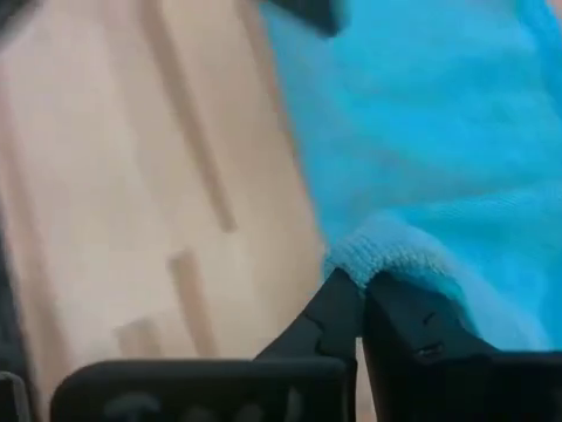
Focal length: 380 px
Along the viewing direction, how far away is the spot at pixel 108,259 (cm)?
22.6 cm
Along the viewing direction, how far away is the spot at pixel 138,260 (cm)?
22.2 cm
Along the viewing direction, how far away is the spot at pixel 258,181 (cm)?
21.4 cm
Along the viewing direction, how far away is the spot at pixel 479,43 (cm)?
19.7 cm
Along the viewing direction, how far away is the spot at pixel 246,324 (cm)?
20.2 cm
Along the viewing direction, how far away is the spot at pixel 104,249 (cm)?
22.8 cm
